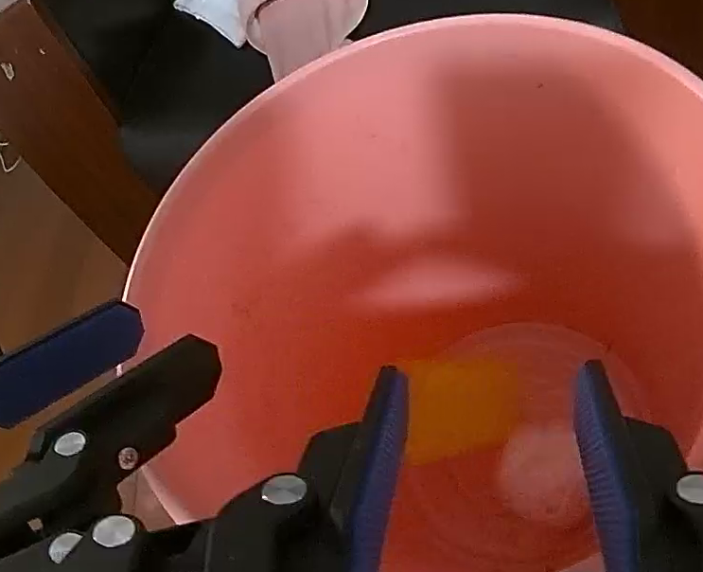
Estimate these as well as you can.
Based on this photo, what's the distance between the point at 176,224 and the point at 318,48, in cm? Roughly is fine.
37cm.
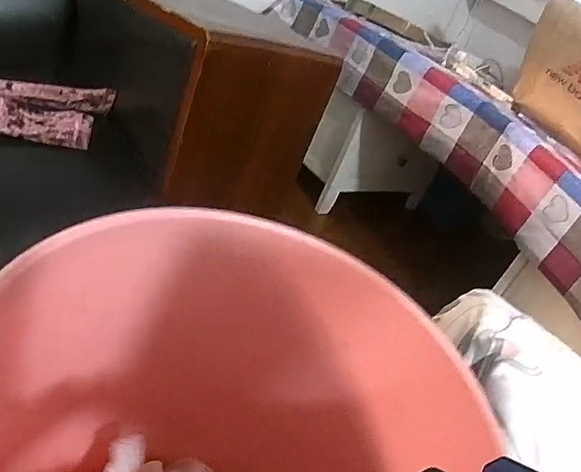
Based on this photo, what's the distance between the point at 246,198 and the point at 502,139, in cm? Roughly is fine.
61cm.
